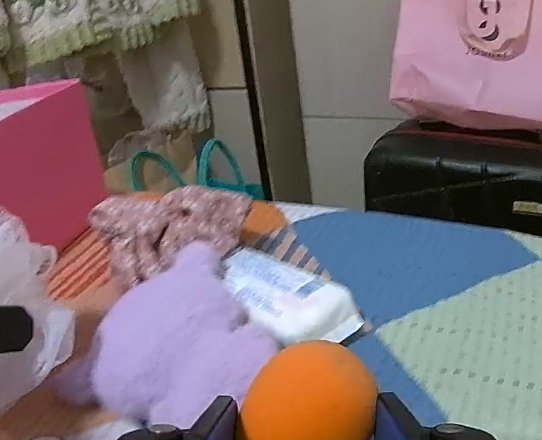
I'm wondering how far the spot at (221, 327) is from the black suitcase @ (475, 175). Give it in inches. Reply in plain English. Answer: approx 25.0 inches
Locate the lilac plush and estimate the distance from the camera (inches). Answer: (177, 338), 8.1 inches
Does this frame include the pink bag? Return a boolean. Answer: true
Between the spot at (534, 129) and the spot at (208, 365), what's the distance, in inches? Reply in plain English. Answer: About 28.7 inches apart.
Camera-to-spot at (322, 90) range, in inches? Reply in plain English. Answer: It's about 41.1 inches away.
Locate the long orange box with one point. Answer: No long orange box in view, so I can't say.
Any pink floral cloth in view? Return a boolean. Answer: true
